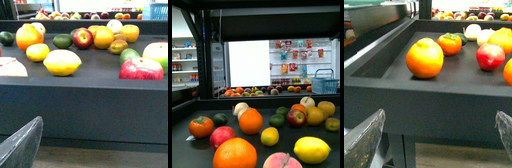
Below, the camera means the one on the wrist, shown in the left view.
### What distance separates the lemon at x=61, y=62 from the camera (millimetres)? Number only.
342

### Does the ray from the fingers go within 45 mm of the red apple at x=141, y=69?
Nope.

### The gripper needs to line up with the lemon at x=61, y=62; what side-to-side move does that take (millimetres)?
79 to the left

